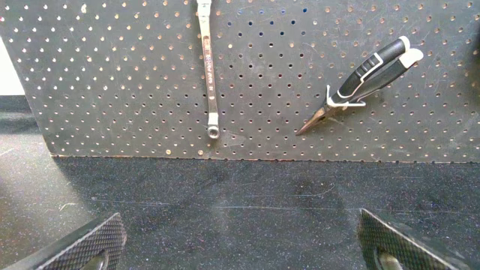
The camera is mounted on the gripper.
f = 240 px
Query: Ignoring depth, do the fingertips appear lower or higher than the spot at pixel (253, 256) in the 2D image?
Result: higher
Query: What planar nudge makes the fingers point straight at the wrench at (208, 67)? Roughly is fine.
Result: 51 millimetres left; 11 millimetres up
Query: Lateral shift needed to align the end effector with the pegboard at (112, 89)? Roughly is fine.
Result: 194 millimetres left
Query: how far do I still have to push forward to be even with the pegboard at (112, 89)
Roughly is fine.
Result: about 262 millimetres
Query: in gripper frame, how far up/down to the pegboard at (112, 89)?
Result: 23 millimetres down
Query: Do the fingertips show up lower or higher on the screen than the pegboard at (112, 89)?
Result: lower
